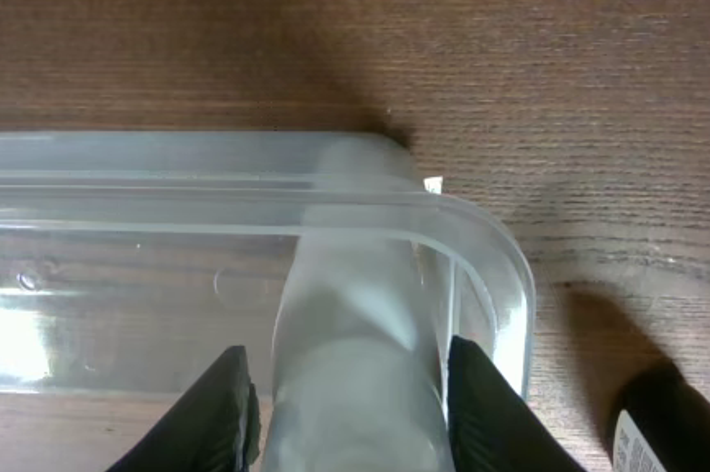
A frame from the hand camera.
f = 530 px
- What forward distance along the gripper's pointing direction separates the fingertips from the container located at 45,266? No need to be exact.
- Approx. 10 centimetres.
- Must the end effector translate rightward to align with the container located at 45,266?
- no
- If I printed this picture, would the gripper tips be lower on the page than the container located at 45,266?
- Yes.
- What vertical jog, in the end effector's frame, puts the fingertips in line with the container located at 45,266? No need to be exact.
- Down: 5 centimetres.
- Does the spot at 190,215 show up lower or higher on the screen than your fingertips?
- Higher.
